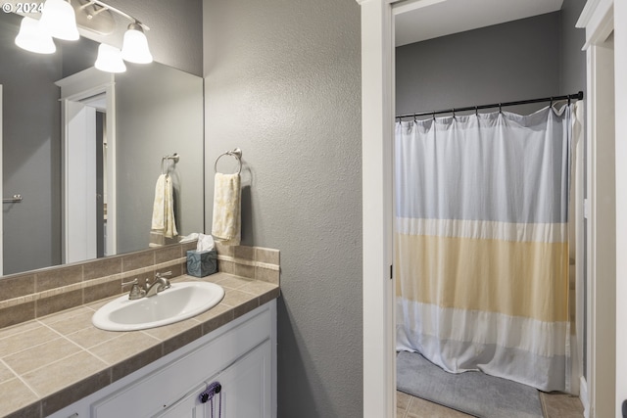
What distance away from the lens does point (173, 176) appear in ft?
5.53

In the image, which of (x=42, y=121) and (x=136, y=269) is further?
(x=136, y=269)

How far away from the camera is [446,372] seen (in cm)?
224

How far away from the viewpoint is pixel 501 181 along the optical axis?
7.06 feet

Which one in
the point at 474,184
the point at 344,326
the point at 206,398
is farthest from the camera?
the point at 474,184

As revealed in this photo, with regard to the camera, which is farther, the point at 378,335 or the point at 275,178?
the point at 275,178

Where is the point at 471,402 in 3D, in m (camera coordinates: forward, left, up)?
(1.90, -0.97, -1.19)

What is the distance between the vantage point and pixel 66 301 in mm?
1234

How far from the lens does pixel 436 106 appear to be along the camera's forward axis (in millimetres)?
2770

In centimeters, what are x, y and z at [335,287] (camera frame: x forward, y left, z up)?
(142, -10, -36)

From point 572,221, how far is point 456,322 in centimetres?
102

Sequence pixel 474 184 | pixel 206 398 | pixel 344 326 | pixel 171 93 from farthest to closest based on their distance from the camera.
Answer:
pixel 474 184 > pixel 171 93 > pixel 344 326 > pixel 206 398

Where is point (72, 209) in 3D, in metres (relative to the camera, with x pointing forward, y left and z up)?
(1.30, 1.01, 0.00)

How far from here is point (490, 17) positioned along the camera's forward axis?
7.96 ft

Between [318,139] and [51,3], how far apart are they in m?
1.10

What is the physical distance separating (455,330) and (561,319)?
2.15 ft

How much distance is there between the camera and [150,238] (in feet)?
5.22

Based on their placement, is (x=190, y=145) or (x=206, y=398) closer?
(x=206, y=398)

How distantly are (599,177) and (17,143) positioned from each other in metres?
2.51

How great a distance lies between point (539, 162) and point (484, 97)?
0.79 metres

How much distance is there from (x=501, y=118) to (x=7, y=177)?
8.72ft

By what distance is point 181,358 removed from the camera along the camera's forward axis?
3.50ft

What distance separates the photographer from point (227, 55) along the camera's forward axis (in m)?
1.70
